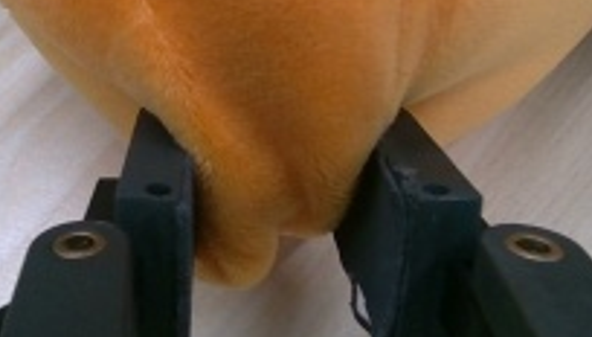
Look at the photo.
Question: At what distance from the camera does the spot at column 564, row 193 appear? (Unit: m) Just the number.
Answer: 0.141

Question: What is the true 3D distance from the spot at column 564, row 193 to the spot at column 468, row 74? (Unit: m) Just the number.
Answer: 0.061

Question: Determine the distance from the spot at column 529, row 27 to the spot at column 552, row 140. (Unit: m) Just the number.
Answer: 0.049

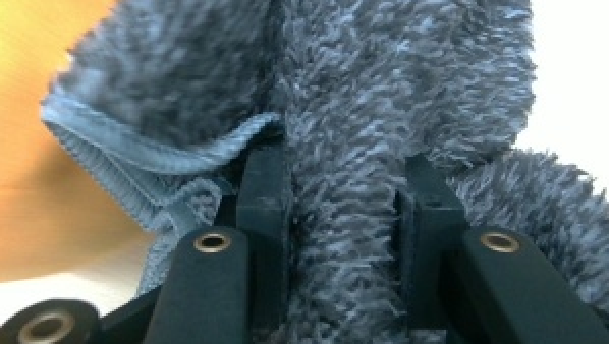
Question: At what distance from the camera does the grey cloth at pixel column 371, row 72 appear? (Unit: m) Just the number.
Answer: 0.084

Question: What is the true 3D distance from the grey cloth at pixel column 371, row 72 to the spot at column 455, row 279? (Unit: m) Just the number.
Answer: 0.040

Question: Determine the distance from the spot at column 416, row 121 to the spot at column 345, row 186. (Unit: m) Just the number.
Answer: 0.020

